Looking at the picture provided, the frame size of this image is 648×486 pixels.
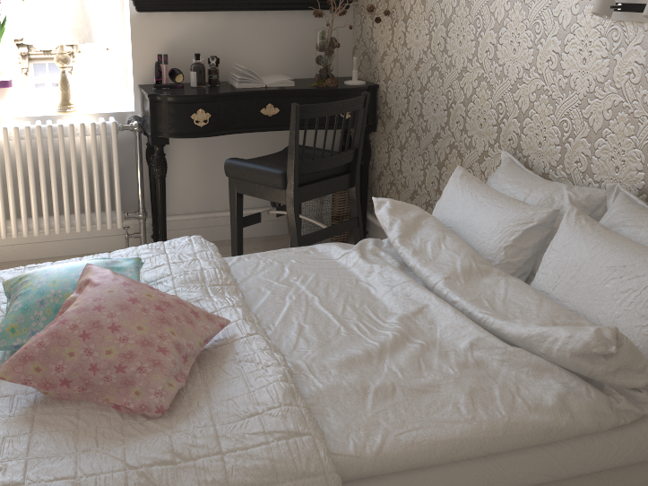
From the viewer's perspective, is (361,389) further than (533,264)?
No

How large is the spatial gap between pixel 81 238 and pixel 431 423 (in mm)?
2710

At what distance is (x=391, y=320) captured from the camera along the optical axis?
1.98m

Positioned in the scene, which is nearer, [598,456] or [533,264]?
[598,456]

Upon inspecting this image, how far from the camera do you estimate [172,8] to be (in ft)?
11.9

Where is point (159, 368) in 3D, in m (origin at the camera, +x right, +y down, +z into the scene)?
(-0.31, 0.24, 1.53)

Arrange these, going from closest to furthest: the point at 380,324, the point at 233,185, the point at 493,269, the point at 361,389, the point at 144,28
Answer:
the point at 361,389, the point at 380,324, the point at 493,269, the point at 233,185, the point at 144,28

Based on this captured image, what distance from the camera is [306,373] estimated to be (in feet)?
5.63

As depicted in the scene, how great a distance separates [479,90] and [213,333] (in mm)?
1629

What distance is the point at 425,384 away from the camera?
5.49 feet

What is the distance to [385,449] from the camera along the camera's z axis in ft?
4.84

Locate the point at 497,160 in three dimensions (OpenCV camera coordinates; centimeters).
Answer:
(62, -30, 285)

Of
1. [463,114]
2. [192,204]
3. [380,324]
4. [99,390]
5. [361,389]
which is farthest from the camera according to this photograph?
[192,204]

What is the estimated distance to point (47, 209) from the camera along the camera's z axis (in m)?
3.60

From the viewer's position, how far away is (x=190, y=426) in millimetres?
1452

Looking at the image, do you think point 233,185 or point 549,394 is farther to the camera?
point 233,185

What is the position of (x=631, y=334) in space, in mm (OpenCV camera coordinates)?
(663, 194, 1754)

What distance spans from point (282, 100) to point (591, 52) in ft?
5.31

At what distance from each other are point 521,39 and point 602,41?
1.34 ft

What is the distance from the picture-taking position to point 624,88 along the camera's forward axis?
220 centimetres

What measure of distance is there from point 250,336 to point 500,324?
1.87 ft

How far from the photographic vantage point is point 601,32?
7.40 ft

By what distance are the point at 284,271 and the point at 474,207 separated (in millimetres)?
609
